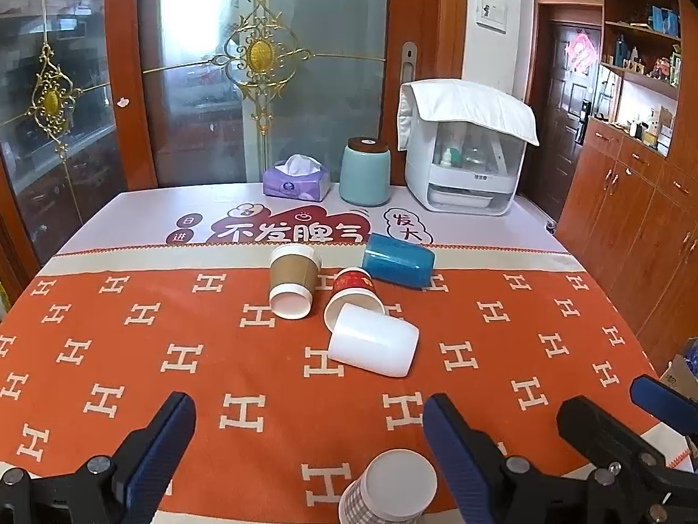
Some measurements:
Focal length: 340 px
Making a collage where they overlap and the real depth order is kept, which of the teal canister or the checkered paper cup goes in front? the checkered paper cup
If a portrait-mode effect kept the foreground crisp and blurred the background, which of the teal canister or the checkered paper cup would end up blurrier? the teal canister
